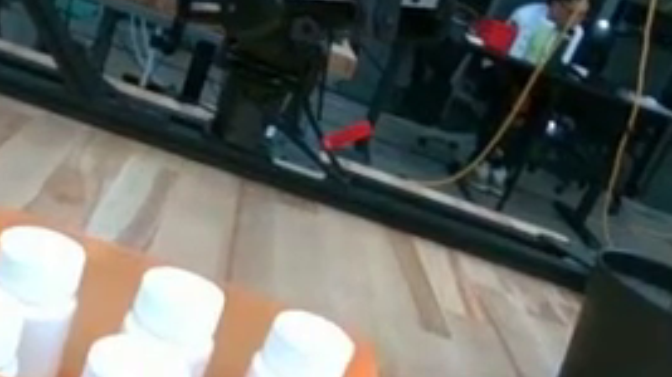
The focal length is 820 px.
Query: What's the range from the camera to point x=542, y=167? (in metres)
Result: 4.56 m.
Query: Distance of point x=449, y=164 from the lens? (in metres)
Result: 4.32 m.
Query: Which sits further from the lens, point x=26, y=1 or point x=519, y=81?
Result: Point x=519, y=81.
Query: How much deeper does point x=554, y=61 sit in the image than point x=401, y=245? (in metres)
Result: 3.61 m.
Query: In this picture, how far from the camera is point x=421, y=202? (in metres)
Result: 0.81 m.
